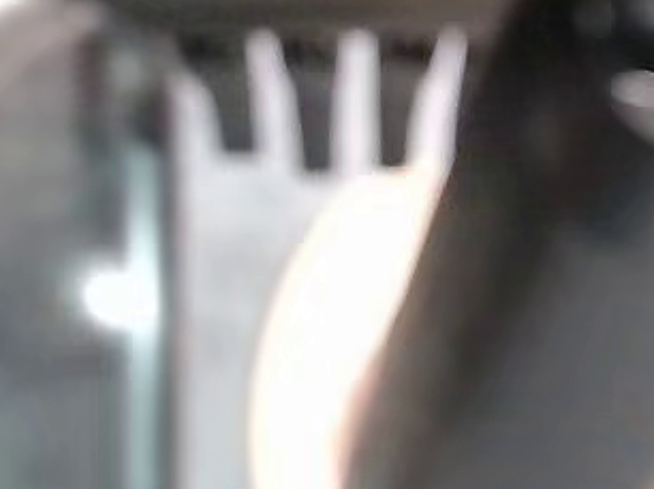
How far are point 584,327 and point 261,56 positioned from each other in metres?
0.08

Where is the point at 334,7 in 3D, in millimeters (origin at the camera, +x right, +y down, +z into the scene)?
(1, -23, 62)

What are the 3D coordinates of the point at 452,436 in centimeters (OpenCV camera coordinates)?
(1.4, 2.1, 7.0)

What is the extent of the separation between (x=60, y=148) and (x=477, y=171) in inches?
6.60

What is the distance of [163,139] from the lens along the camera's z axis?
0.21 m

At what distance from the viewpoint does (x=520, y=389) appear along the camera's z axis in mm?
62

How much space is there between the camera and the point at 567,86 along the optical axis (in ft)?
0.17

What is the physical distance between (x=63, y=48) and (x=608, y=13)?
0.19 m

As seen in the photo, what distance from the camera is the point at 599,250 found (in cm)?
5.2

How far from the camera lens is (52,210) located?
0.642 feet

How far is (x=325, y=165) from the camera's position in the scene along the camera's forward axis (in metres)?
0.14

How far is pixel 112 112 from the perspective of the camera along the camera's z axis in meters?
0.21

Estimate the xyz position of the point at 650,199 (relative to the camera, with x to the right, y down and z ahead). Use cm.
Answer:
(2.5, -0.3, 4.9)

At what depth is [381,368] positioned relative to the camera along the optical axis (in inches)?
3.11

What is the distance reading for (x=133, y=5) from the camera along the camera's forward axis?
2.69 inches
